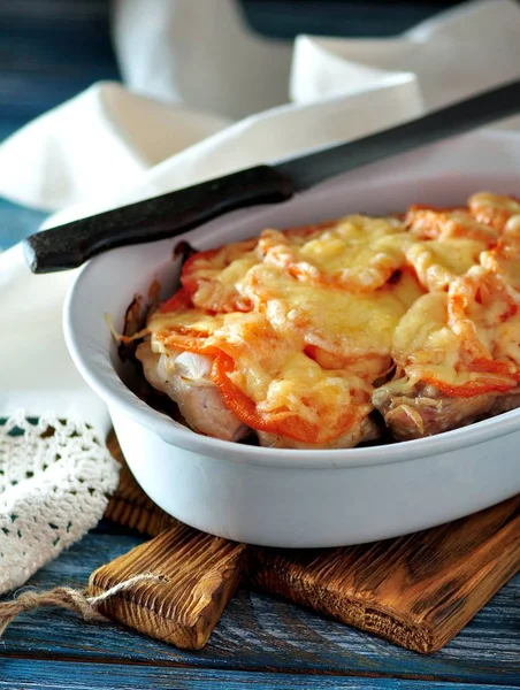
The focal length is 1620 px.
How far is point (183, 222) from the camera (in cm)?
65.6
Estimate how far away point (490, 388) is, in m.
0.589
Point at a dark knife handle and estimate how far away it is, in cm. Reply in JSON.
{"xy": [154, 219], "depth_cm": 64.7}
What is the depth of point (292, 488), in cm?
55.0
